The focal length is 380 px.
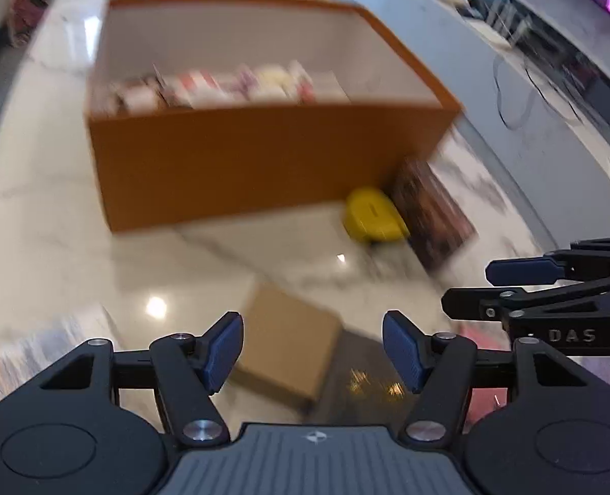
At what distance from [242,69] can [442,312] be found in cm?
35.2

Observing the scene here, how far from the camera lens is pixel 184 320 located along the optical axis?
0.852 ft

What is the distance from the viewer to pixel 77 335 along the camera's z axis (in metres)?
0.20

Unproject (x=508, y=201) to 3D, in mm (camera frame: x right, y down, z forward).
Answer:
(260, -56, 437)

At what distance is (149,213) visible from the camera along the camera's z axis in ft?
0.89

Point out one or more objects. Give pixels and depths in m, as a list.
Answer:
- open orange box (232, 164): 0.261 m
- yellow case (374, 215): 0.333 m
- tan cardboard box (288, 337): 0.225 m
- white marble table (58, 245): 0.261 m
- brown flat box (435, 215): 0.312 m

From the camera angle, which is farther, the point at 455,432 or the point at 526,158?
the point at 526,158

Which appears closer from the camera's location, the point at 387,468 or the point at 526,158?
the point at 387,468

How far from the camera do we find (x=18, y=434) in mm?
49

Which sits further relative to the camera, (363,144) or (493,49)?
(493,49)

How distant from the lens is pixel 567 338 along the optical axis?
11.7cm

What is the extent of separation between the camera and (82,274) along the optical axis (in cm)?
25.6

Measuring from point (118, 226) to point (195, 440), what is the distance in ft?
0.82

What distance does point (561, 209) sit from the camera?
1.03 m

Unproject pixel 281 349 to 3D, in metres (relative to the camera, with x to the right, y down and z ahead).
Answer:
(-0.014, 0.060, 0.220)

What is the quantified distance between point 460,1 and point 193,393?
180.9 cm

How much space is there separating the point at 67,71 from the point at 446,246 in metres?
0.48

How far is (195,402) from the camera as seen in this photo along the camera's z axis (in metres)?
0.07
